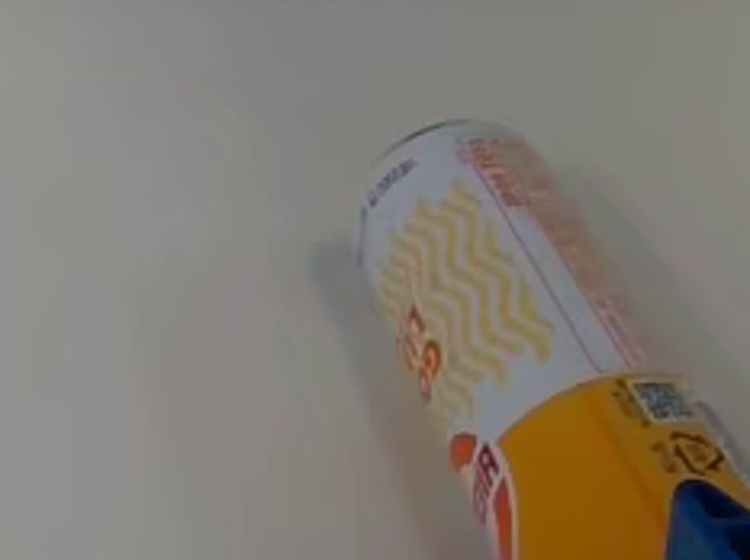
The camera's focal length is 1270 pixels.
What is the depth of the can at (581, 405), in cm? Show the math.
Real size: about 4.9 cm
Edge pixels: (452, 470), (662, 365)
Apparent size = sqrt((662 - 452)^2 + (470 - 365)^2) = 235 px
Distance from the camera = focal length * real size / apparent size = 1270 * 4.9 / 235 = 26.5 cm
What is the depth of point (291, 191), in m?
0.375
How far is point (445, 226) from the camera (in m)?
0.290
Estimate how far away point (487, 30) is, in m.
0.434
